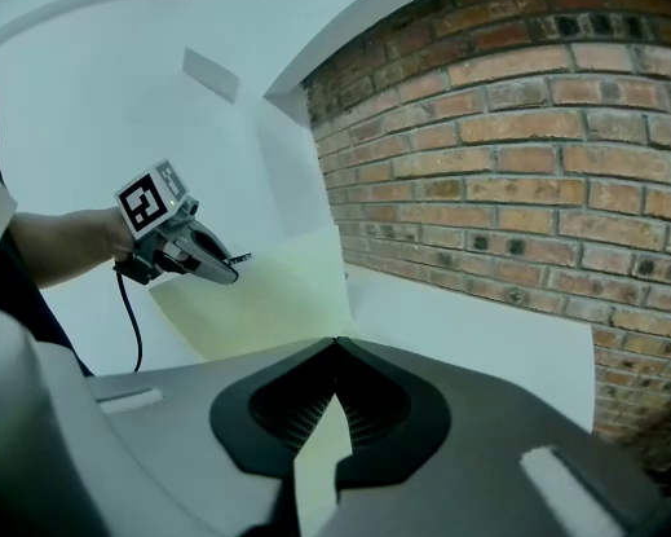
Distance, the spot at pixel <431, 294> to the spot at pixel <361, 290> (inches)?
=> 8.1 inches.
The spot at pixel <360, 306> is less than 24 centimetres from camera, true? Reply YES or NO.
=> NO.
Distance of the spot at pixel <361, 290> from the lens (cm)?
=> 59.8 centimetres.
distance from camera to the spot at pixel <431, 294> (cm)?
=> 49.6 centimetres.
